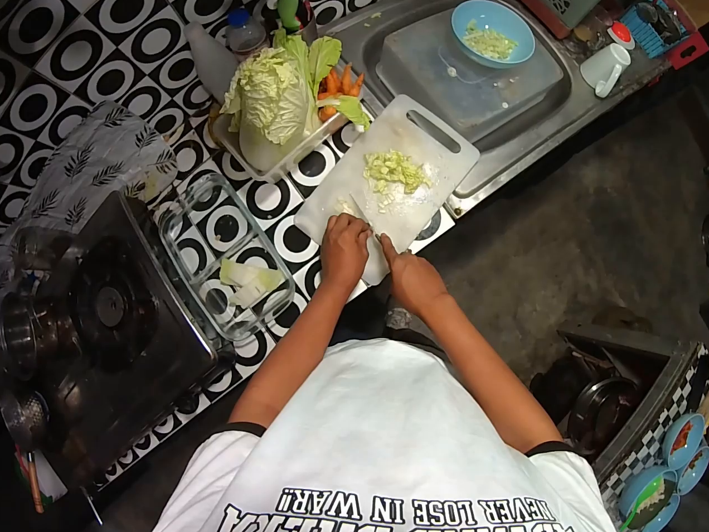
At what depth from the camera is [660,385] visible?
2.099 feet

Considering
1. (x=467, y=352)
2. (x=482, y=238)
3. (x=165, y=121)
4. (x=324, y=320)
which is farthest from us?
(x=482, y=238)

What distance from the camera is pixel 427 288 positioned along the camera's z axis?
47.9 cm

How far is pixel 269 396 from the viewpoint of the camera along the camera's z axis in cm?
36.5

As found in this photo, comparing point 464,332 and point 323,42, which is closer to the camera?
point 464,332

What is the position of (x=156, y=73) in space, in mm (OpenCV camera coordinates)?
(-354, -339, 460)

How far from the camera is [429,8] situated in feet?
2.032

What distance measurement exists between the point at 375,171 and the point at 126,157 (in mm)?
516

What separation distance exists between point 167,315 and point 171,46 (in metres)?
0.452

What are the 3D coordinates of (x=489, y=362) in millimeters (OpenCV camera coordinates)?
(167, 120, 393)

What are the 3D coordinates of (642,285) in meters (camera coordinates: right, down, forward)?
(1.572, 0.082, 1.398)

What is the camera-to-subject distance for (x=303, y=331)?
0.456 metres

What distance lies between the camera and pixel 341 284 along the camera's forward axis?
0.521 meters

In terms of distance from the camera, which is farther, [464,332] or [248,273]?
[248,273]

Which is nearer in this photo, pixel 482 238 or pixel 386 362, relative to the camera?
pixel 386 362

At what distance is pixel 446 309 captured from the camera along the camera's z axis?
1.495 feet

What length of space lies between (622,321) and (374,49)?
1570 millimetres

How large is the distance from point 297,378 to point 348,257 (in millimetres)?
213

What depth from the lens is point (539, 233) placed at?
1.425 meters

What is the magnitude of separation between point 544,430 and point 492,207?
125.7cm

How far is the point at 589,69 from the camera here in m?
0.603

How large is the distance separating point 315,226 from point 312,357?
26.2 cm

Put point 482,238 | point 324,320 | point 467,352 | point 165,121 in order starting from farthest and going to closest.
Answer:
point 482,238
point 165,121
point 324,320
point 467,352
